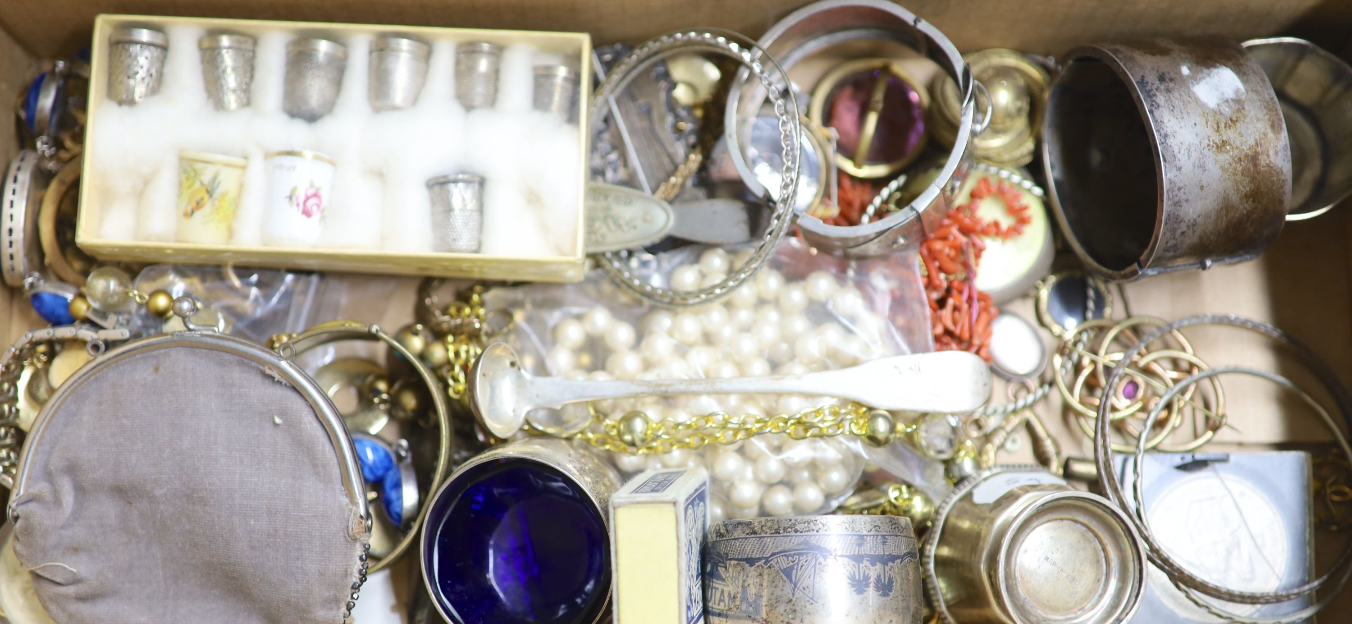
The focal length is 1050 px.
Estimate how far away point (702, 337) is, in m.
0.28
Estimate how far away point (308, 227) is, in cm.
25.9
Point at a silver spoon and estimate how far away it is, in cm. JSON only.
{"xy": [851, 383], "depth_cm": 26.8}
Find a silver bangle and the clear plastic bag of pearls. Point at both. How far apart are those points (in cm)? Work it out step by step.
Silver bangle: at (786, 139), depth ≈ 27.1 cm
Clear plastic bag of pearls: at (728, 346), depth ≈ 28.1 cm
Gap in the image plane ≈ 5.5 cm
Depth gap = 28.1 - 27.1 = 1.0 cm
Straight-line distance = √(gap in the image plane² + depth gap²) = √(5.5² + 1.0²) = 5.6 cm
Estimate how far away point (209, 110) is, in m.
0.27
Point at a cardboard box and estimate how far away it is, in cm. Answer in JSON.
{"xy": [327, 254], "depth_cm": 26.1}
